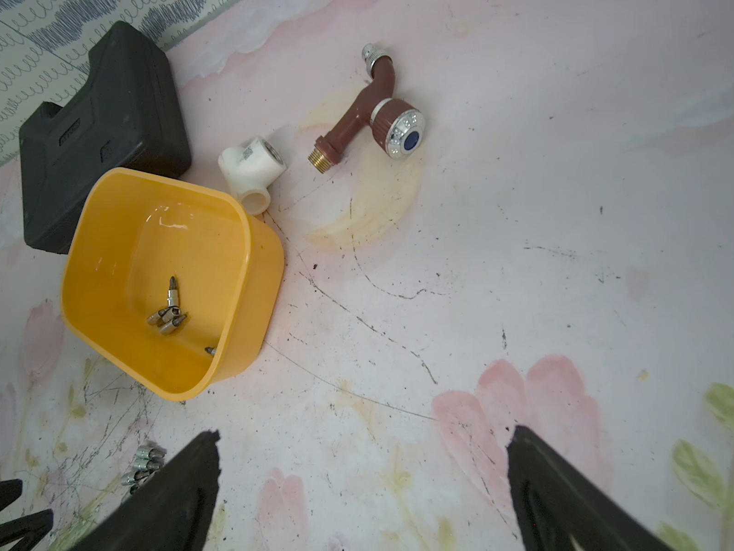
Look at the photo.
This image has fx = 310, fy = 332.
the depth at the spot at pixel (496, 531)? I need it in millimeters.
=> Looks like 211mm.
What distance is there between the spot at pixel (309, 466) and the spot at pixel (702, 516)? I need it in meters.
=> Somewhere around 0.252m.
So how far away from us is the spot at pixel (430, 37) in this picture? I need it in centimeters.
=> 27.4cm or so.
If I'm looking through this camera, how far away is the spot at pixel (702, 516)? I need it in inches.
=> I'd say 7.0in.
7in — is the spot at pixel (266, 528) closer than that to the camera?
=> nope
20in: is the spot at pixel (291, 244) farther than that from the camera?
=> nope
